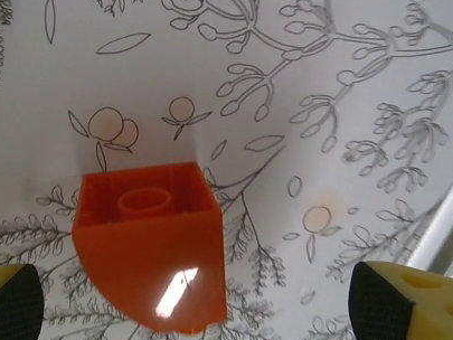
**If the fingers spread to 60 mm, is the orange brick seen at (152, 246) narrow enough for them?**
yes

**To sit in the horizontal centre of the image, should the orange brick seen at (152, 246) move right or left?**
right

